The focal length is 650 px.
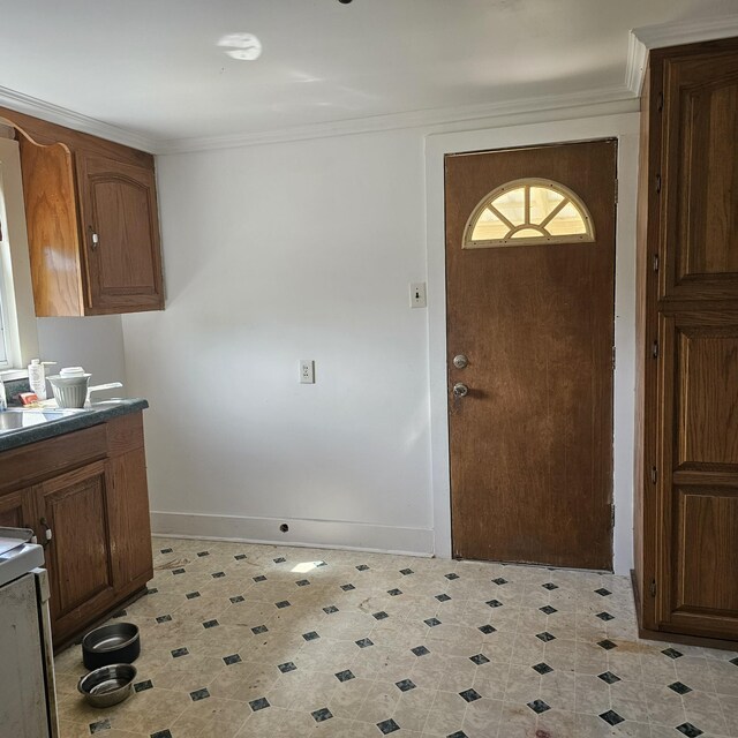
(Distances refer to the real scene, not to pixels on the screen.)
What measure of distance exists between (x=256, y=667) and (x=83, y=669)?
64 cm

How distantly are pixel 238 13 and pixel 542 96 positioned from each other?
1523 millimetres

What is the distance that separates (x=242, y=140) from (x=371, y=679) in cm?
261

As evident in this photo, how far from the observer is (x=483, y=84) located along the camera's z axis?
272cm

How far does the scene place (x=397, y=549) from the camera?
342cm

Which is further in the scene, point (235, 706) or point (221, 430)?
point (221, 430)

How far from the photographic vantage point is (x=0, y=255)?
2.99m

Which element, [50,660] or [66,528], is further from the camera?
[66,528]

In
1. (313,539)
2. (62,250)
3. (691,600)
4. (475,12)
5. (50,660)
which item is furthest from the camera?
(313,539)

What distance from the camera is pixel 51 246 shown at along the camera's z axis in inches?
119

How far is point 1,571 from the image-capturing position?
4.41 ft

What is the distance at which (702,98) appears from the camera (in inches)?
87.7

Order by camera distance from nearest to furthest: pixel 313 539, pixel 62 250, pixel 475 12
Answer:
pixel 475 12 < pixel 62 250 < pixel 313 539

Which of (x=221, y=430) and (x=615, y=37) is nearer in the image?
(x=615, y=37)

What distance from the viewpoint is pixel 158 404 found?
3.75 meters

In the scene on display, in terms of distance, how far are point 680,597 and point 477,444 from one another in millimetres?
1110

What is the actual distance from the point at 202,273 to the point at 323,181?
0.85 m

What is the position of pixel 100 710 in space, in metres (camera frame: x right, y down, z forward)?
(-0.90, 1.14, 2.18)

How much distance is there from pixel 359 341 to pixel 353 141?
3.28ft

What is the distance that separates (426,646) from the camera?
98.9 inches

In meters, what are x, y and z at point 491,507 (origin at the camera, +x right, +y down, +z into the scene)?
(0.61, 0.69, 3.23)

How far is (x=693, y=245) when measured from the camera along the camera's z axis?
230 cm

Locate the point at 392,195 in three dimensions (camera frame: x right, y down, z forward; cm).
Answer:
(12, -86, 323)
